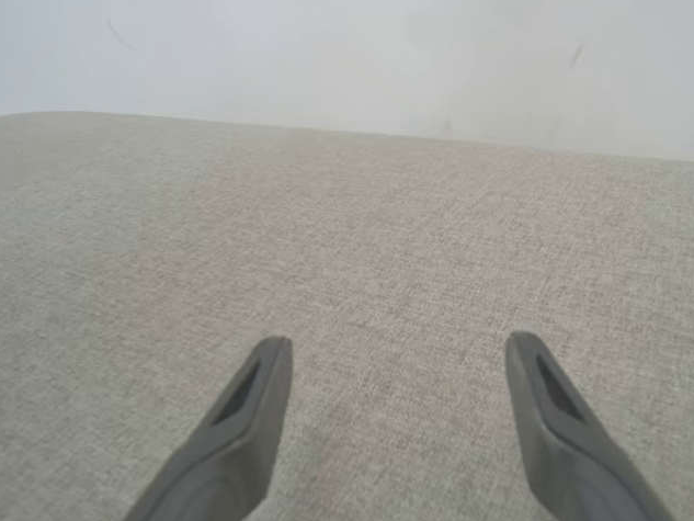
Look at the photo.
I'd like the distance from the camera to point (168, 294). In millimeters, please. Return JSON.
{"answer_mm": 184}
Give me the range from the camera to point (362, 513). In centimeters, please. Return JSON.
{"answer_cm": 11.0}
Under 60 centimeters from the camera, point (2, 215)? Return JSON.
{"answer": true}
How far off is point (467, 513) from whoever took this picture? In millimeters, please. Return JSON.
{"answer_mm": 105}
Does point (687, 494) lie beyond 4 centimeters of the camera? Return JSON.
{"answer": true}
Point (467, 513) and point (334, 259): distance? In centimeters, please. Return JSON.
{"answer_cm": 10.2}
